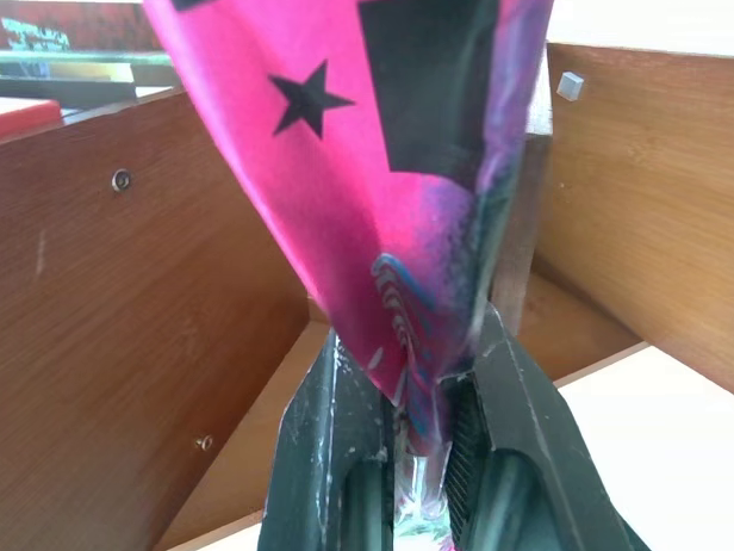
the spot at (422,480) camera distance ... 7.7 cm
larger camera distance the spot at (715,101) or the spot at (425,410) ... the spot at (715,101)
camera-to-spot at (496,500) distance ... 6.2 cm
the spot at (510,360) camera range ... 7.2 cm
camera range to the spot at (461,434) ... 6.8 cm
the spot at (510,360) → the spot at (496,500) length ... 2.0 cm
